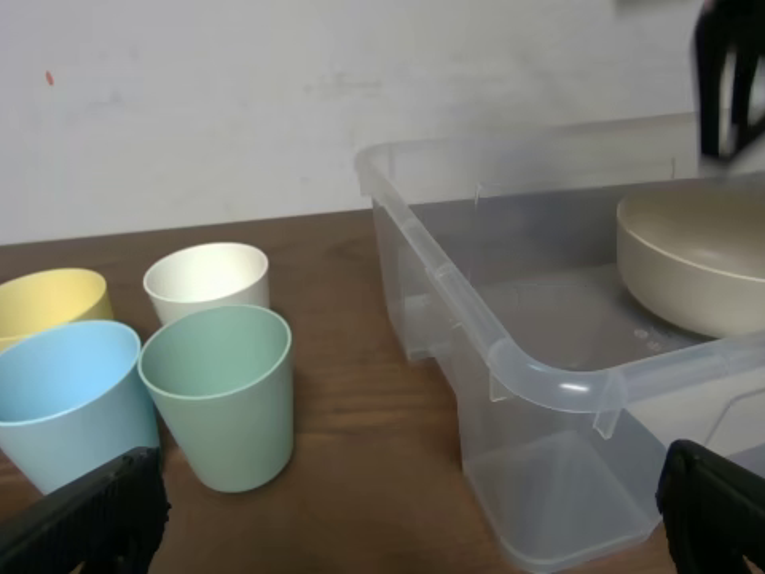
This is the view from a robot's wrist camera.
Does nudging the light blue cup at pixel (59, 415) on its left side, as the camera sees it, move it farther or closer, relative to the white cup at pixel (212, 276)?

closer

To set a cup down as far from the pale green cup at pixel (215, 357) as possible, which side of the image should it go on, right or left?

right

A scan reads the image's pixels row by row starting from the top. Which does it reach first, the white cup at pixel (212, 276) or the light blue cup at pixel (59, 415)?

the white cup

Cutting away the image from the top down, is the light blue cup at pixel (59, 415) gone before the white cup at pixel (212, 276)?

no

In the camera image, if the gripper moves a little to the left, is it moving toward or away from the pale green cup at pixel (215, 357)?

toward

